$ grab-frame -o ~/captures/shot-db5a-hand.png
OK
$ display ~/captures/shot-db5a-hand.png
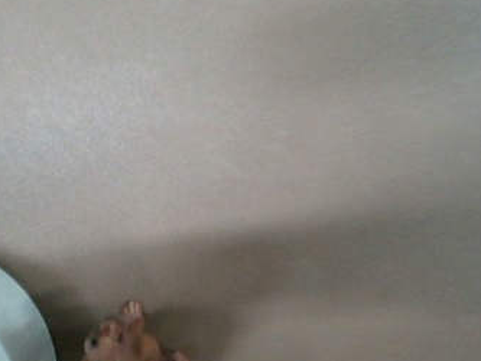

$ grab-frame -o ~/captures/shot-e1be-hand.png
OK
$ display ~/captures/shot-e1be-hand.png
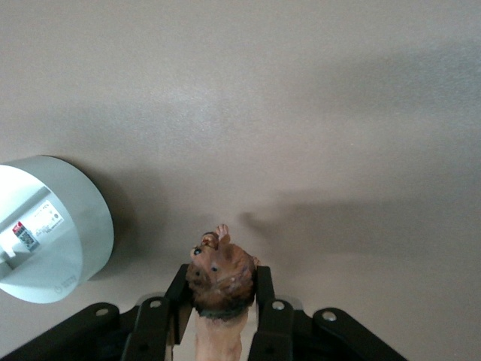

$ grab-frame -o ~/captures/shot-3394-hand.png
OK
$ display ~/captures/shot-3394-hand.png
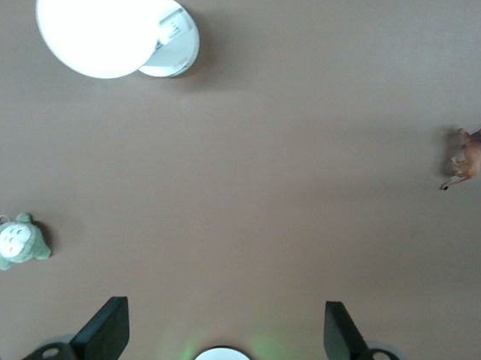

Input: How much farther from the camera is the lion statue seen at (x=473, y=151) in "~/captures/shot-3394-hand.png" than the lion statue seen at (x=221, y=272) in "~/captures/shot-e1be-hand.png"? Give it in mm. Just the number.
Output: 401
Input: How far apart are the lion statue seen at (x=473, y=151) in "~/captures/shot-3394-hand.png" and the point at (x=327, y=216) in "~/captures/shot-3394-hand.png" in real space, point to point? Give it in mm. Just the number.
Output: 262
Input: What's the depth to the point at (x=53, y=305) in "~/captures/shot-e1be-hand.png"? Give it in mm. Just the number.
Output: 289
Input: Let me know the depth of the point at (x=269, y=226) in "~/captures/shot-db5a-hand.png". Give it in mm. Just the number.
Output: 231
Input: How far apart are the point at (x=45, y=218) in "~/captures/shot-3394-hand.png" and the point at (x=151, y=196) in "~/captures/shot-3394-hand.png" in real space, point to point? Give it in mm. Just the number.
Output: 224
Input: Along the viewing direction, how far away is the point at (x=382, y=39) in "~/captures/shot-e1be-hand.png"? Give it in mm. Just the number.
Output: 166
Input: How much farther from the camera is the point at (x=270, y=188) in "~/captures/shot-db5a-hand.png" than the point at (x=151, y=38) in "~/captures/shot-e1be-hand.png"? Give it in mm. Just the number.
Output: 33
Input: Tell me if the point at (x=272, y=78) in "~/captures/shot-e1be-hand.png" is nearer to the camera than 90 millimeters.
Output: No
